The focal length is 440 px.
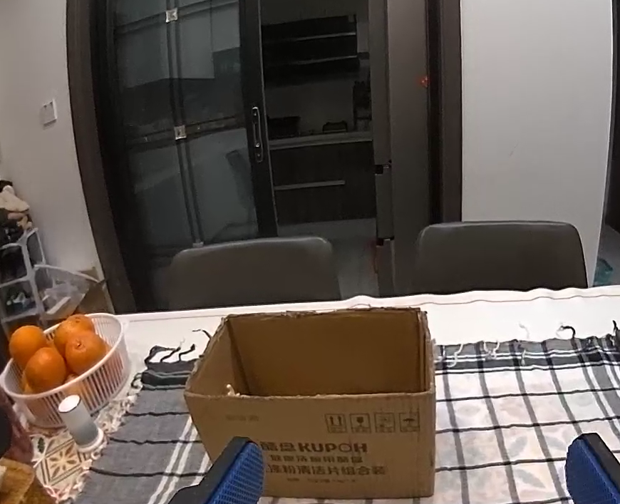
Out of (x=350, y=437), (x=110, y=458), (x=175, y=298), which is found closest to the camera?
(x=350, y=437)

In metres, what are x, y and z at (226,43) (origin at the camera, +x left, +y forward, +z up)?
(0.367, 1.593, 0.827)

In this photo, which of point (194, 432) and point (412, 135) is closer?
point (194, 432)

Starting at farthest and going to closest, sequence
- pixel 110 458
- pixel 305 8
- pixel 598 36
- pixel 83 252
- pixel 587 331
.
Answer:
pixel 305 8 > pixel 83 252 > pixel 598 36 > pixel 587 331 > pixel 110 458

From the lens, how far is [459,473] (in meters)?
0.413

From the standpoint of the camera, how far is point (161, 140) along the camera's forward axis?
177.5 centimetres

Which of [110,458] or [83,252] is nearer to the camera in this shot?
[110,458]

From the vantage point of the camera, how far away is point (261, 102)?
1.648 metres

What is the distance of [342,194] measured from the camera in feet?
11.930

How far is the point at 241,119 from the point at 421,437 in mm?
1558

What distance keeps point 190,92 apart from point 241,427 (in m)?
1.594

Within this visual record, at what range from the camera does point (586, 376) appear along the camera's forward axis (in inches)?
20.37

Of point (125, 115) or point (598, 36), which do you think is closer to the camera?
point (598, 36)

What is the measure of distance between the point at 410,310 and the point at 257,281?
48.6 centimetres

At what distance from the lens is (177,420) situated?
57.7 cm

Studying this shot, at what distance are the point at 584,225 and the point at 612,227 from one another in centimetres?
226.3

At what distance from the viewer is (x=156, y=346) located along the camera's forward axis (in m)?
0.777

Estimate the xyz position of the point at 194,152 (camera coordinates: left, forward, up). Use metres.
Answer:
(0.491, 1.770, 0.420)

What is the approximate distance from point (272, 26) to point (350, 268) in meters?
2.233

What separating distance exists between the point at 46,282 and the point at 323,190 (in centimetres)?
237.5

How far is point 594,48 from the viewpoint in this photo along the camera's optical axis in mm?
1269

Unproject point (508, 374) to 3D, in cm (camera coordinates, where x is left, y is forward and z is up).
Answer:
(-28.0, 56.1, -17.2)

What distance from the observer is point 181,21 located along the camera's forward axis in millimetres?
1582
